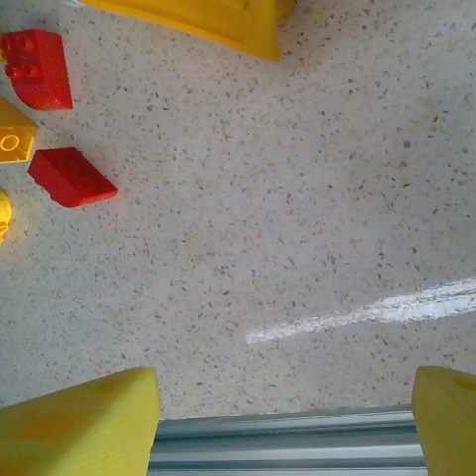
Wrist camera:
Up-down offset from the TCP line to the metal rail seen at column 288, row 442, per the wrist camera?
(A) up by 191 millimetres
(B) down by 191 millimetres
B
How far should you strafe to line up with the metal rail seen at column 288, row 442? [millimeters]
right by 5 millimetres
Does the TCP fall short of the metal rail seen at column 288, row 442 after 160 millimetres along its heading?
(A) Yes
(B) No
B
